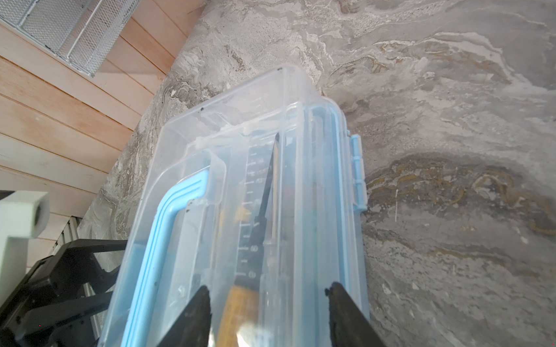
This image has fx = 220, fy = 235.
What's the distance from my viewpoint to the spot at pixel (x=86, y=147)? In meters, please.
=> 0.562
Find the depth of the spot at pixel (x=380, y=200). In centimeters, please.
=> 19.8
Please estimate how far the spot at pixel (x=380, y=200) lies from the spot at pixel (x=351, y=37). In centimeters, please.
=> 20.3
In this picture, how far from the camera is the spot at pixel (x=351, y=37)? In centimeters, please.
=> 28.4
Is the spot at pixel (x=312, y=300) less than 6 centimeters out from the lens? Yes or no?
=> No.
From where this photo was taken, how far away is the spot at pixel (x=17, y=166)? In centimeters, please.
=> 47.7
